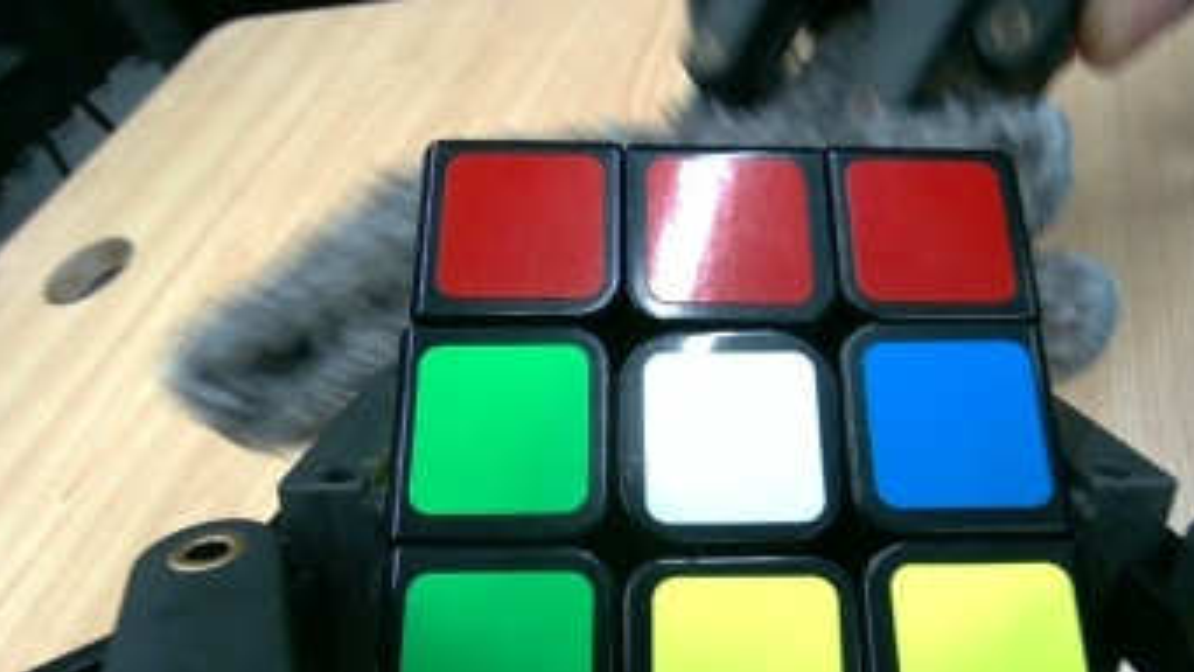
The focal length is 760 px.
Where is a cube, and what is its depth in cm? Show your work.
Location: (737, 463)
Opposite edges: (625, 437), (835, 437)
Apparent size = 835 - 625 = 210 px
Actual size ≈ 2.0 cm
Depth = focal length · actual size / apparent size = 760 · 2.0 / 210 = 7.2 cm
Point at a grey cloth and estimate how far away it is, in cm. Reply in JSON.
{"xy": [267, 358], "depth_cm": 11.2}
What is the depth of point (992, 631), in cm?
6.8
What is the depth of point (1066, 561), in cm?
7.0
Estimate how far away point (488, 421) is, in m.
0.07
